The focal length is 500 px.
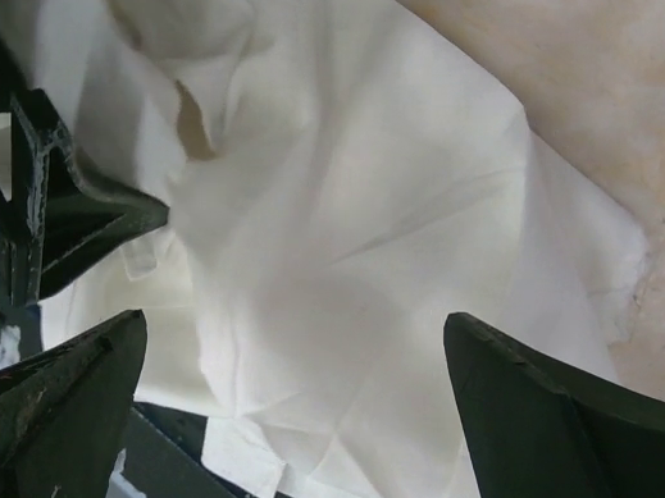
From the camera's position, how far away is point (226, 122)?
0.724ft

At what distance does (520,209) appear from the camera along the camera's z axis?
7.63 inches

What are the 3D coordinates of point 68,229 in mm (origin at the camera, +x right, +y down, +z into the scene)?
(-112, -8, 207)

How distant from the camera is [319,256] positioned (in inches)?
8.51

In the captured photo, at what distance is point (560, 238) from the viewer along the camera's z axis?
0.192 m

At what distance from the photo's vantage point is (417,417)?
0.696 feet

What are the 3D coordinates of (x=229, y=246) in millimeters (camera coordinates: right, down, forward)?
(-40, -1, 194)

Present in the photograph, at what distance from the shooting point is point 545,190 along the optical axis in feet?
0.646

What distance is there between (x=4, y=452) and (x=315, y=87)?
17.3 cm

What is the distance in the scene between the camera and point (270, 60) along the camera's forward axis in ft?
0.693

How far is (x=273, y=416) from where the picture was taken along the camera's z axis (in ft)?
0.639

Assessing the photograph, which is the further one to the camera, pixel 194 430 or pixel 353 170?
pixel 194 430

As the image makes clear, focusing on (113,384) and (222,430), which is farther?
(222,430)

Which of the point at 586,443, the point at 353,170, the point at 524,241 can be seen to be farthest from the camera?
the point at 353,170

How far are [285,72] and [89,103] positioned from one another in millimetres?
85

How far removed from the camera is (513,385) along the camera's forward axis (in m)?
0.104

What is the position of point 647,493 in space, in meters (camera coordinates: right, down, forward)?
(0.040, 0.031, 0.065)

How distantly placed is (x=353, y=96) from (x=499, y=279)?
99 millimetres

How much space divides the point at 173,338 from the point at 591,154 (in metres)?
0.207

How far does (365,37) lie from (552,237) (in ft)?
0.382

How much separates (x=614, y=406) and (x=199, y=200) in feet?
0.546

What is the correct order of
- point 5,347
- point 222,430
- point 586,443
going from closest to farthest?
point 586,443
point 222,430
point 5,347
